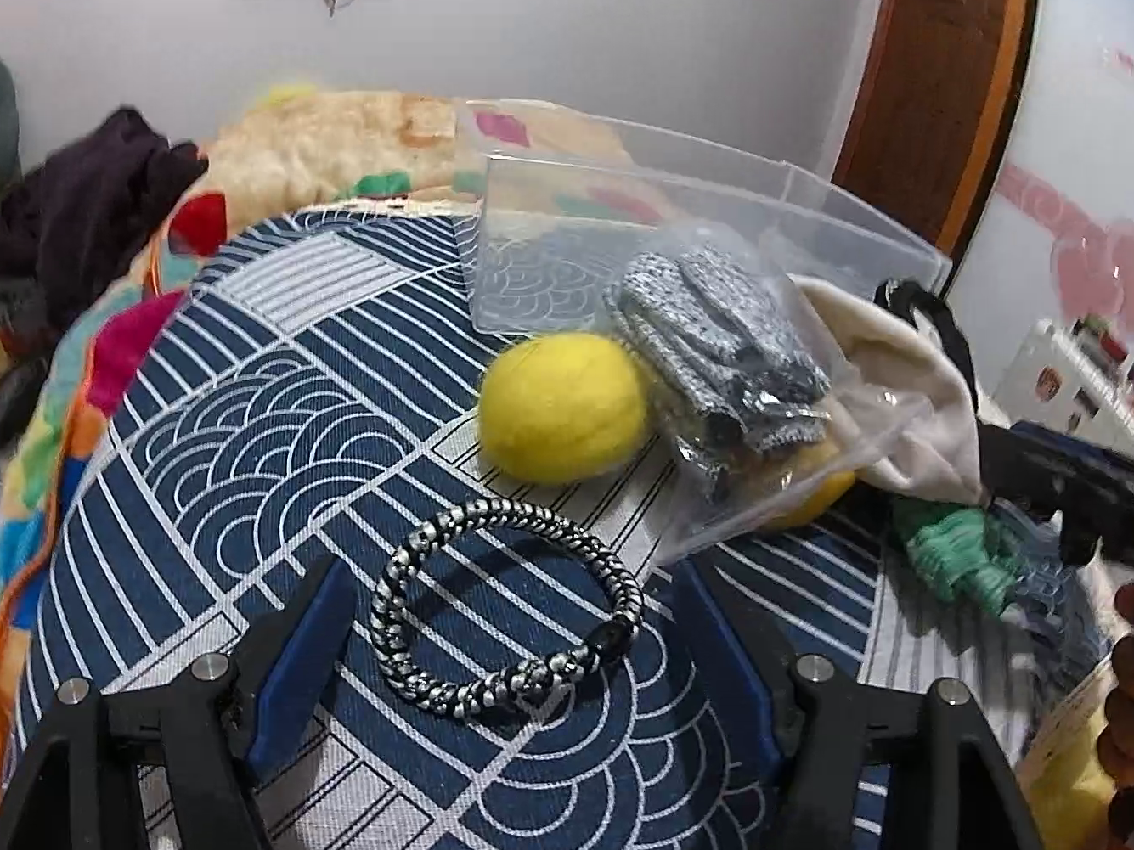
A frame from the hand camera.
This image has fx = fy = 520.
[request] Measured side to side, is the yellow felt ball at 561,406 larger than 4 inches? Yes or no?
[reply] no
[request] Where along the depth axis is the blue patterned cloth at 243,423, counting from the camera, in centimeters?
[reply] ~14.9 centimeters
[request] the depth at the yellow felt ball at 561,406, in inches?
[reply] ~5.0 inches
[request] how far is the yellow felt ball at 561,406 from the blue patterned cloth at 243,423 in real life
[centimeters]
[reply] ~10.0 centimeters
